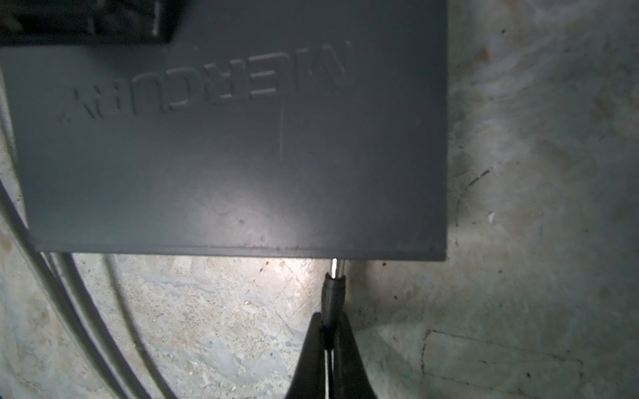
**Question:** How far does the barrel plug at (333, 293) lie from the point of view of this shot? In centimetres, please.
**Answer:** 7.8 centimetres

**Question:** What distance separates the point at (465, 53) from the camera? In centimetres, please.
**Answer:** 7.7 centimetres

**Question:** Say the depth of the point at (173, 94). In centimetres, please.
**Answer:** 7.5 centimetres

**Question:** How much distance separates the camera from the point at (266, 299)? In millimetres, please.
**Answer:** 103 millimetres

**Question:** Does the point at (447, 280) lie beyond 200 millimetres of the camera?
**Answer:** nope

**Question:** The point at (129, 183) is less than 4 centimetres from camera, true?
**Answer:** nope

